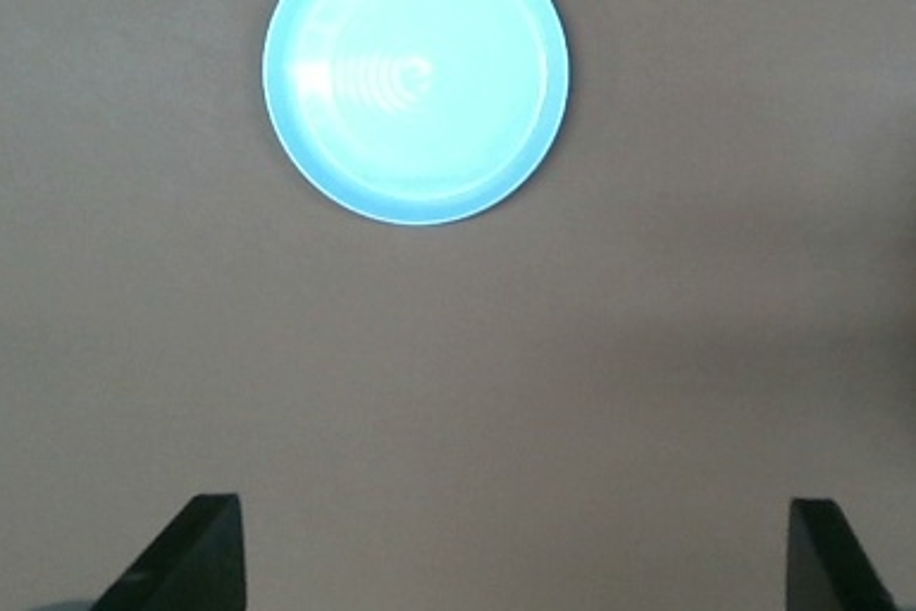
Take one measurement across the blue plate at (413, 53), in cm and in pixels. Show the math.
Physical size ≈ 18.5 cm
Opposite edges: (263, 71), (566, 71)
Size in the image = 566 - 263 = 303 px
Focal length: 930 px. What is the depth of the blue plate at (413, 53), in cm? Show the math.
Distance from the camera = focal length · physical size / size in the image = 930 · 18.5 / 303 = 56.8 cm
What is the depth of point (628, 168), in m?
0.593
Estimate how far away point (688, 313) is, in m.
0.602
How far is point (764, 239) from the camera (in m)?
0.601
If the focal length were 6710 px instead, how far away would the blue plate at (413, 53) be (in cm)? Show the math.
Distance from the camera = focal length · physical size / size in the image = 6710 · 18.5 / 303 = 409.7 cm
